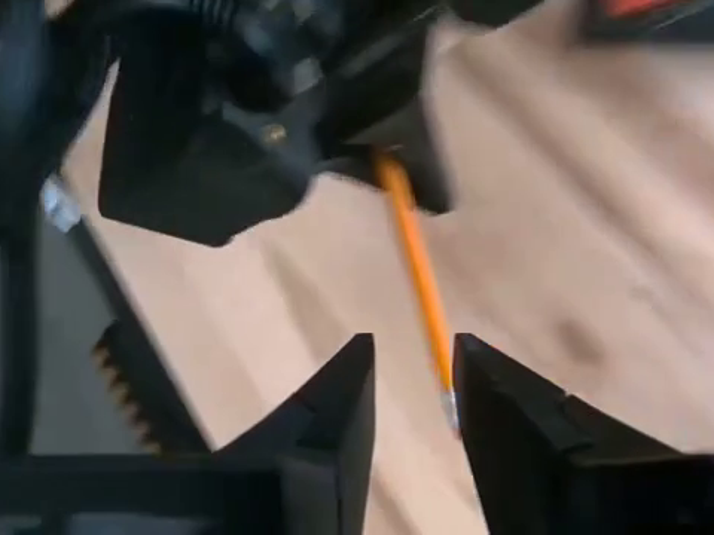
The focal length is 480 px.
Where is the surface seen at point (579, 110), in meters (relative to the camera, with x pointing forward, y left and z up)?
(0.310, -0.146, 0.103)

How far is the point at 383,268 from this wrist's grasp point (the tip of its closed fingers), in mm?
225

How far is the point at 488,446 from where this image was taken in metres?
0.081

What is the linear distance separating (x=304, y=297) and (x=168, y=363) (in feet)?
0.399

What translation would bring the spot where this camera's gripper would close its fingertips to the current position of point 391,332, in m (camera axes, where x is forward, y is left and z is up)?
(0.215, -0.009, -0.025)

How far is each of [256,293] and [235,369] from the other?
57 millimetres

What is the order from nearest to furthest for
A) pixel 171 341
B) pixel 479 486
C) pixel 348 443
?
pixel 348 443 < pixel 479 486 < pixel 171 341

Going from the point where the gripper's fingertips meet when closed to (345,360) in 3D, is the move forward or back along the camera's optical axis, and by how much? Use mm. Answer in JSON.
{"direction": "back", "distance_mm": 19}

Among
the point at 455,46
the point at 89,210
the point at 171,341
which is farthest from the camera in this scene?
the point at 89,210

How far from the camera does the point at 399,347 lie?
32.1 cm

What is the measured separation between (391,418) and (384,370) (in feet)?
0.101

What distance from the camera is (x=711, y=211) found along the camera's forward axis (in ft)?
0.911

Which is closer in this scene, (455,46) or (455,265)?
(455,265)

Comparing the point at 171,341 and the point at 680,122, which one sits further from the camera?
the point at 171,341

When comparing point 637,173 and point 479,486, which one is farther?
point 637,173

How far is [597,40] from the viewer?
0.314 m

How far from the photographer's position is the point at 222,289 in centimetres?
37.1

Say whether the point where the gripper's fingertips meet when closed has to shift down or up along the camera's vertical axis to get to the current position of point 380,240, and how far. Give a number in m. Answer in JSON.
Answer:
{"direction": "up", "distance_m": 0.038}

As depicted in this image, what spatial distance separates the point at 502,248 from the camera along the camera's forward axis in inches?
12.24

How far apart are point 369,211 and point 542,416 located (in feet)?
0.931

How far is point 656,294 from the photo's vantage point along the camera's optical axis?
28.0 cm

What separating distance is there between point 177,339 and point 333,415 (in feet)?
1.111

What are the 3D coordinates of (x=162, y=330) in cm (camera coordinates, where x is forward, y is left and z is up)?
(38.2, 15.1, -4.9)

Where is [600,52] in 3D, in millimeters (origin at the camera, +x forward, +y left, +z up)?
(312, -161, 142)

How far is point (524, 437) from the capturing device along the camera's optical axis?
0.067m

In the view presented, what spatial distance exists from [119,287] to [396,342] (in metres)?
0.238

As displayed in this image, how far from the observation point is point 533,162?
31.4 cm
